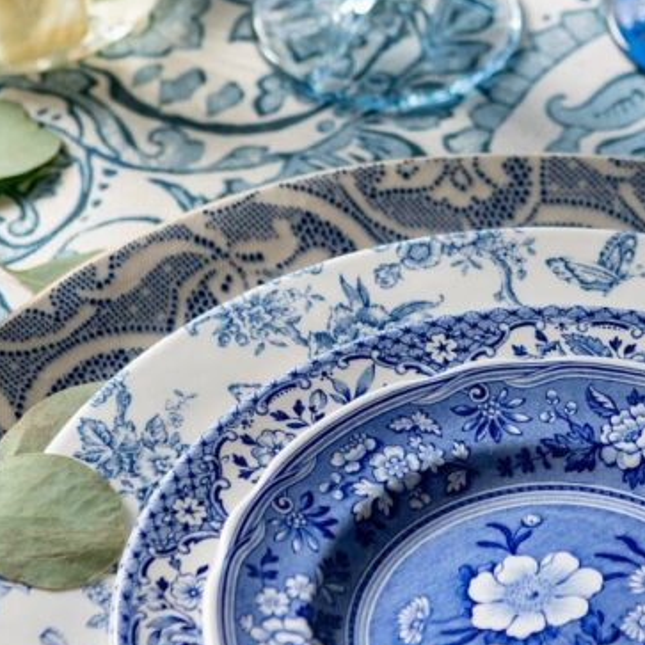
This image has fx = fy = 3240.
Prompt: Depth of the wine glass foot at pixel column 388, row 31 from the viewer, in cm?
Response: Approx. 93.0 centimetres.

